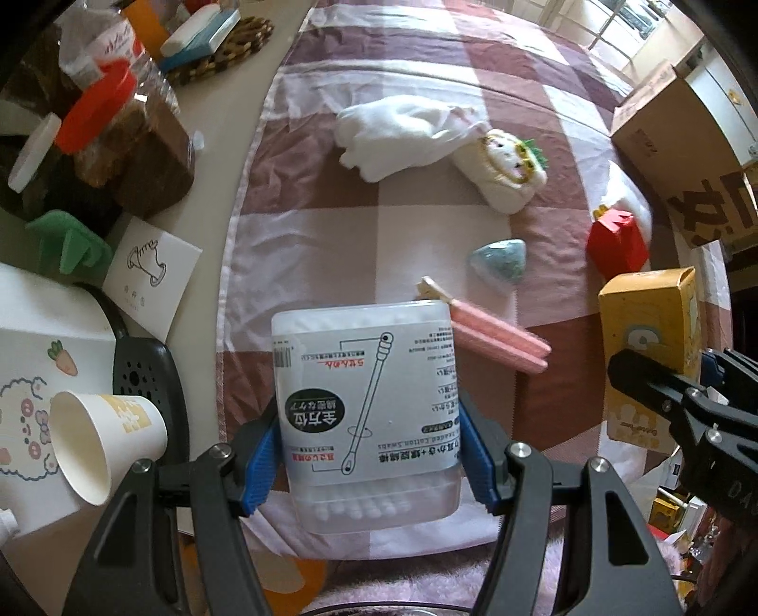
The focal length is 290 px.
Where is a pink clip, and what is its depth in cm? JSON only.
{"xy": [492, 339], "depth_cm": 17.7}
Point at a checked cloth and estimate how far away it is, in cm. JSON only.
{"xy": [426, 80], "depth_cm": 21.3}
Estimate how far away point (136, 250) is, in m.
0.207
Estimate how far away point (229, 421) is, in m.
0.192
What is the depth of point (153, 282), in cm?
20.6
